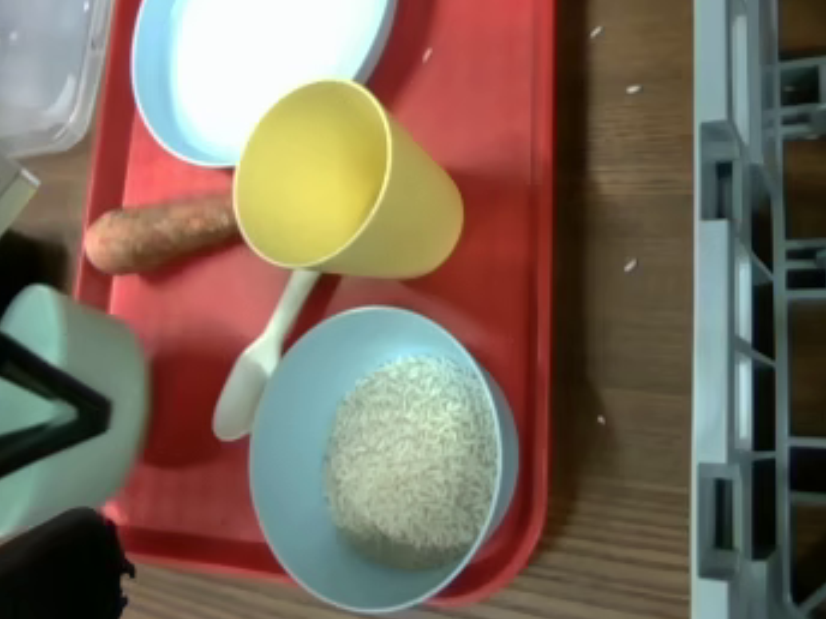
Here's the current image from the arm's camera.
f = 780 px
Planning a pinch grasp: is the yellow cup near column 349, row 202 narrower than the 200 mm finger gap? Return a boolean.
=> true
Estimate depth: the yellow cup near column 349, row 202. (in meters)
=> 0.352 m
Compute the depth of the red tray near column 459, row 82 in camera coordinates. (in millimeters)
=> 381 mm
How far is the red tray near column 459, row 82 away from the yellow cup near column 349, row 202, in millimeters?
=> 84 mm
